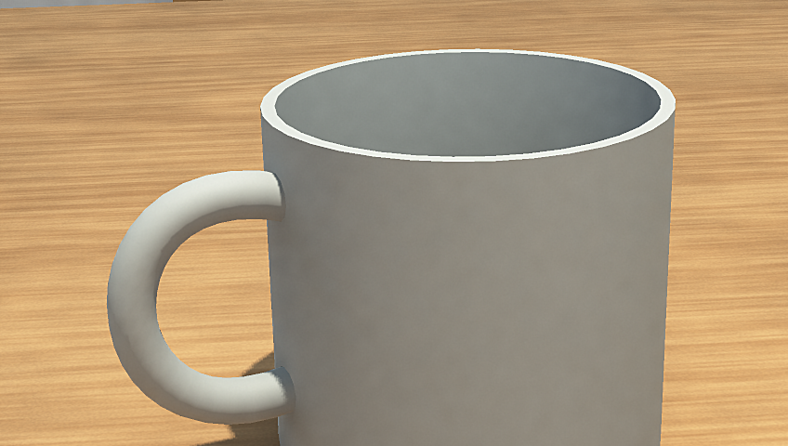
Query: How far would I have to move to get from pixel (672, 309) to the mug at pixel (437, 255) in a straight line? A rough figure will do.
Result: 14 cm.
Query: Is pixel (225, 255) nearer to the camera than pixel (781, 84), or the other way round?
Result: Pixel (225, 255).
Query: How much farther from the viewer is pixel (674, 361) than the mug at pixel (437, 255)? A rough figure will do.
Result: 9 cm.
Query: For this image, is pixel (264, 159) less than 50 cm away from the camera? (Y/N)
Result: Y.
